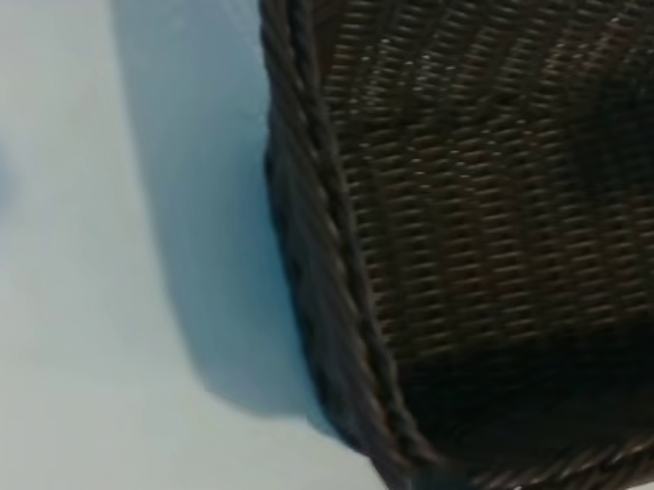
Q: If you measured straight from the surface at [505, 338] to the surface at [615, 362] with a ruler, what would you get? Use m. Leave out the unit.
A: 0.057
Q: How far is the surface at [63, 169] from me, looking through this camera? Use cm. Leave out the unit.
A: 35.4
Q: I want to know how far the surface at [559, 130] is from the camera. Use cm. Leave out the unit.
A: 43.0
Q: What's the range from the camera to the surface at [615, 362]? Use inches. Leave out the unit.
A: 16.0
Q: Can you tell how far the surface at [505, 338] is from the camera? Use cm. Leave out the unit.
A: 39.4
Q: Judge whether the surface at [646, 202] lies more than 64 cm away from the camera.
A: no
